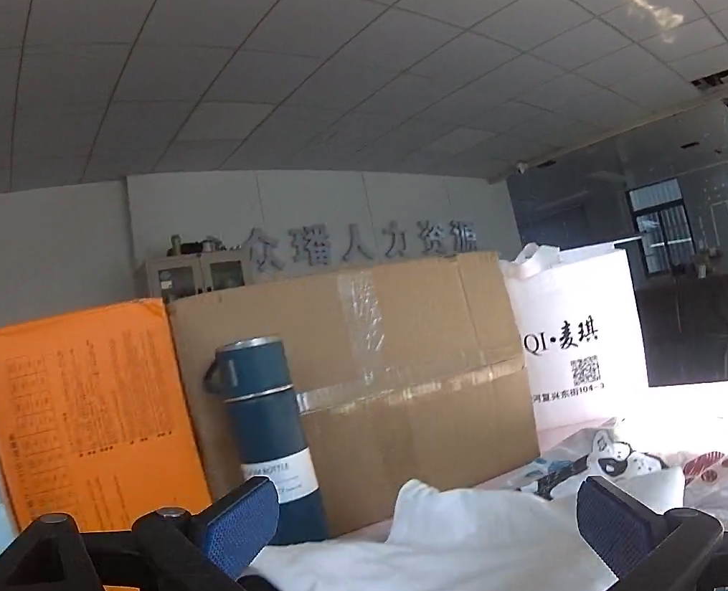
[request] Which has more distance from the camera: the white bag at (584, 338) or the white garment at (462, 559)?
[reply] the white bag
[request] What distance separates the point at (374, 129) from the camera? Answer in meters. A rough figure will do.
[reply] about 4.33 meters
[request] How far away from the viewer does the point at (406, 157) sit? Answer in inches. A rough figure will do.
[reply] about 203 inches
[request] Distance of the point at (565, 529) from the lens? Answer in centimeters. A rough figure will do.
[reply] about 32 centimeters
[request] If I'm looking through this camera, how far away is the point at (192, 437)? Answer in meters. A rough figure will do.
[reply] about 0.48 meters
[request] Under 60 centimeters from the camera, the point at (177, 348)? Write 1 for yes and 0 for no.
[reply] 1
